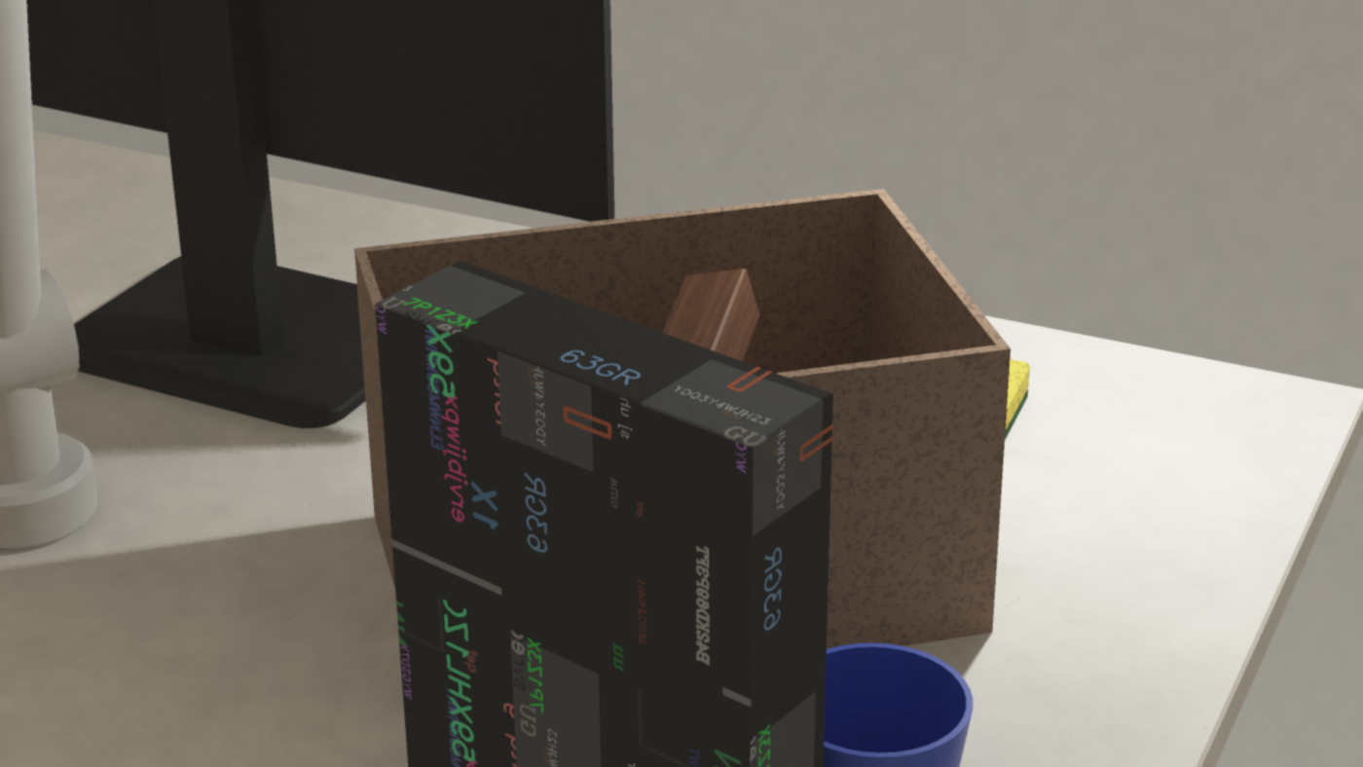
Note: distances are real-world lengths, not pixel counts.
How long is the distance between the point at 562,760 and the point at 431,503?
0.13m

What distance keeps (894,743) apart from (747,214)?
1.163 feet

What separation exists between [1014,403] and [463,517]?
1.730 feet

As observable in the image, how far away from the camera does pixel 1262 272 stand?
364.0cm

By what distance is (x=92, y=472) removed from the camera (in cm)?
143.5

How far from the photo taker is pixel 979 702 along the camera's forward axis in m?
1.28

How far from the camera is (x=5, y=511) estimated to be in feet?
4.57

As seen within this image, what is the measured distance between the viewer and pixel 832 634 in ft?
4.29

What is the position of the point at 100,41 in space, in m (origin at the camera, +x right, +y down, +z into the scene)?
(-0.362, -0.214, 1.571)

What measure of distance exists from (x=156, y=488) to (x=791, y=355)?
378 millimetres

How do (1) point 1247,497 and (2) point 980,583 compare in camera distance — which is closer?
(2) point 980,583

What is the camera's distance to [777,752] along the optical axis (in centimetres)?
104.7

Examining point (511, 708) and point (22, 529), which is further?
point (22, 529)

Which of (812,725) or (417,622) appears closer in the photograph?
(812,725)

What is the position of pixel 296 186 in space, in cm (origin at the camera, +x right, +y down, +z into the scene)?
(-28.2, -14.4, 184.4)

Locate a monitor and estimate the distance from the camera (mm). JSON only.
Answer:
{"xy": [328, 104], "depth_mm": 1510}

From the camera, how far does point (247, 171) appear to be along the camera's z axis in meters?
1.53

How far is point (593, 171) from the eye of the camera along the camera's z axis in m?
1.44
